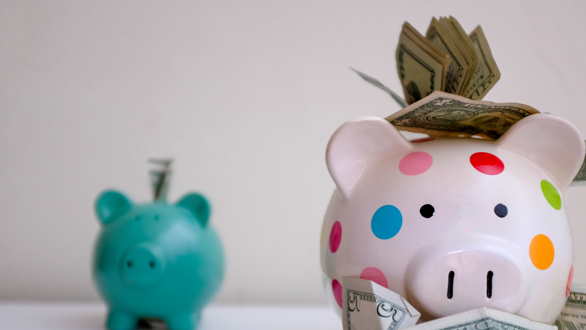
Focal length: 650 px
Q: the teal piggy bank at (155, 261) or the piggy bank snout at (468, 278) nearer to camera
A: piggy bank snout
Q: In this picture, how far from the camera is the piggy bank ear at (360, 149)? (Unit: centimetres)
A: 43
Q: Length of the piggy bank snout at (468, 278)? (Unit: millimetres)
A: 69
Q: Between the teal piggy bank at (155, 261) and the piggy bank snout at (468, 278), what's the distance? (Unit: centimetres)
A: 31
